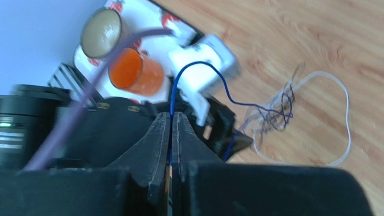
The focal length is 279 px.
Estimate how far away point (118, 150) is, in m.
0.188
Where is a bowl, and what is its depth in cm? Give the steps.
Pixel: (102, 32)
Opposite edges: (86, 55), (115, 11)
Size in pixels = sqrt((115 - 86)^2 + (55 - 11)^2) = 53 px
True size: about 12.9 cm
Depth = focal length * true size / size in pixels = 279 * 12.9 / 53 = 67.9 cm
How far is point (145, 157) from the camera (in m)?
0.082
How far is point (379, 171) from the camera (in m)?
0.387
